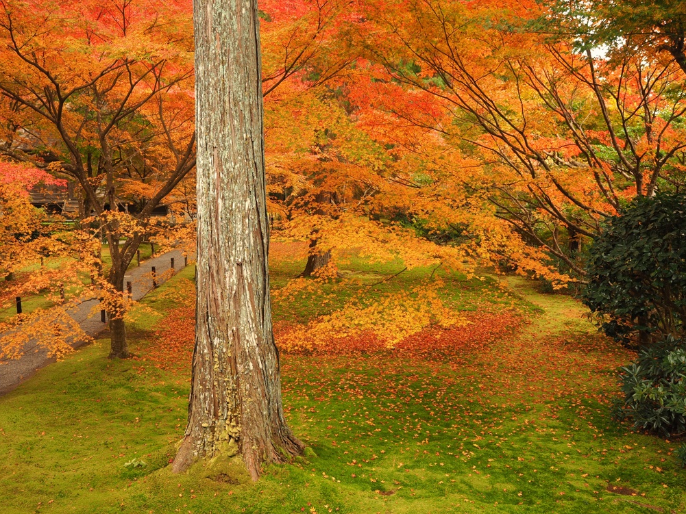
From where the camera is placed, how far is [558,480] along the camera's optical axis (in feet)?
16.8

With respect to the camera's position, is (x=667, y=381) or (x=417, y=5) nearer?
(x=667, y=381)

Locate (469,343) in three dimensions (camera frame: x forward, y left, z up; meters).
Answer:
(12.65, -3.34, -2.29)

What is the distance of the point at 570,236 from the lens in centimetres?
1666

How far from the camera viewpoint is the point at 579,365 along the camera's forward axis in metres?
10.5

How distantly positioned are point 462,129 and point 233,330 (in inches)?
276

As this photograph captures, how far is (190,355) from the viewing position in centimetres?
1136

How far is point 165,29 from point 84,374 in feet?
22.3

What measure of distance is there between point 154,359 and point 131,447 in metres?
5.03

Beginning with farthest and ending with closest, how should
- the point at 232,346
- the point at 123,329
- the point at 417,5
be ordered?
1. the point at 123,329
2. the point at 417,5
3. the point at 232,346

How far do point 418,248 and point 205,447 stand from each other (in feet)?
19.9

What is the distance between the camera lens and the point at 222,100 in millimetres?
4649

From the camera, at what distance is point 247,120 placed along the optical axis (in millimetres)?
4719

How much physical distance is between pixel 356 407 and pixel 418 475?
2.92m

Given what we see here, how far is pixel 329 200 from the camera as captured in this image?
16.8 meters

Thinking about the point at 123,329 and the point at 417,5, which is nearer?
the point at 417,5

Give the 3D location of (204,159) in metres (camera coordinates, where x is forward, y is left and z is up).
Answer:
(4.69, 1.36, 0.96)

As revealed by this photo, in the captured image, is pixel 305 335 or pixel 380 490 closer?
pixel 380 490

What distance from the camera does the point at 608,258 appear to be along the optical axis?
6198mm

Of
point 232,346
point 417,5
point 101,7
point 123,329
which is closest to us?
point 232,346

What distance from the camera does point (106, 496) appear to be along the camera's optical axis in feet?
14.6

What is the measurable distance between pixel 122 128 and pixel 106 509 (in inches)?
416

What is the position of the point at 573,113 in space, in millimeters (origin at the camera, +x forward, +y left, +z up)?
(10936, -5291, 3282)
